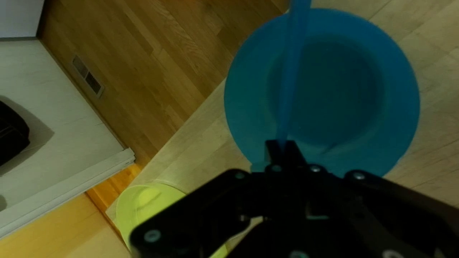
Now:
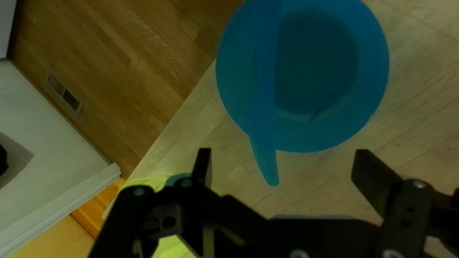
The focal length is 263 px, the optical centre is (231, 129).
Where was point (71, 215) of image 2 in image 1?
[85, 193]
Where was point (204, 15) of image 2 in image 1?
[229, 10]
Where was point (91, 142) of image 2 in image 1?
[109, 126]
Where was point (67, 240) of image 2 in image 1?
[79, 217]
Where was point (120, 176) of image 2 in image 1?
[134, 161]
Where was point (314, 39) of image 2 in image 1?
[336, 68]
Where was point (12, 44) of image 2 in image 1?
[42, 24]
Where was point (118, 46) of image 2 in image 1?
[141, 34]
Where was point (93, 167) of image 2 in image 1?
[108, 150]
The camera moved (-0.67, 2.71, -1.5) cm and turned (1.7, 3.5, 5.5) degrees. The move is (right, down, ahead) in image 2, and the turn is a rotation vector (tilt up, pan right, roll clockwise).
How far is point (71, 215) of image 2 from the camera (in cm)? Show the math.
Same point in image 1: (85, 193)
Lens distortion: small
Without the rotation = (85, 193) rotated by (-1.7, -3.5, -5.5) degrees = (69, 219)
Shift in y = 219 - 215 = 4 px, too small to triangulate
Depth by eye ≈ 230.2 cm
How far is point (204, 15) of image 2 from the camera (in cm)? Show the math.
Same point in image 1: (229, 10)
Lens distortion: small
Without the rotation = (229, 10) rotated by (-1.7, -3.5, -5.5) degrees = (202, 20)
Shift in y = 20 - 15 = 5 px, too small to triangulate
Depth by eye ≈ 116.8 cm
